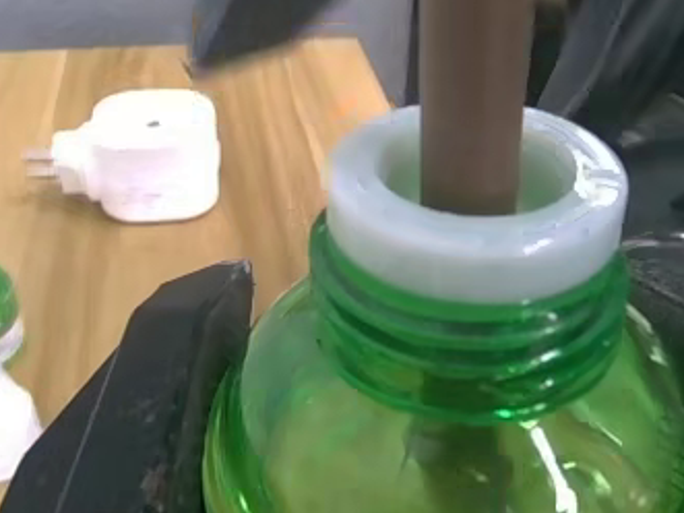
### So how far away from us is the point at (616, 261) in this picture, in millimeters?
64

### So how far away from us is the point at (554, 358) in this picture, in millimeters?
61

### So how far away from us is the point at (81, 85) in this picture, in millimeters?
484

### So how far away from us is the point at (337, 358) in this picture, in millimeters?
65

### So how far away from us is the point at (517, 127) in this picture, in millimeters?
60

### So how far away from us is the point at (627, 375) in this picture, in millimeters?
69

